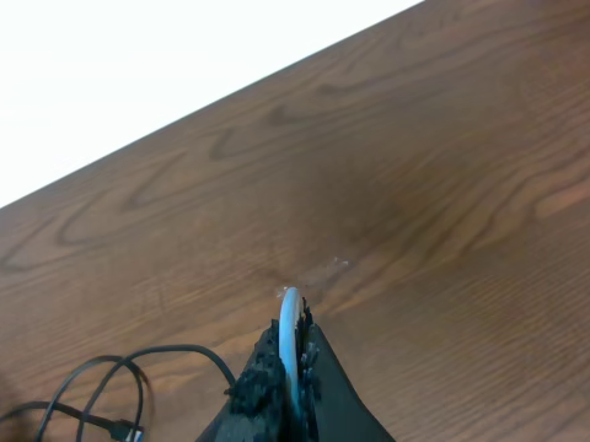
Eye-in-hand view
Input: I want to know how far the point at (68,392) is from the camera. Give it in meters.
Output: 0.427 meters.
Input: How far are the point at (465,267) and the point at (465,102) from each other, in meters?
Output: 0.206 meters.
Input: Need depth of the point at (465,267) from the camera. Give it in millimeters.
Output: 390 millimeters.
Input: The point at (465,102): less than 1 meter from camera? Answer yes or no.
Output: Yes.
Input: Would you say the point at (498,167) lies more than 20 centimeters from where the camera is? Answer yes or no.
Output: Yes.
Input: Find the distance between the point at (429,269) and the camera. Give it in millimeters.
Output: 397 millimeters.
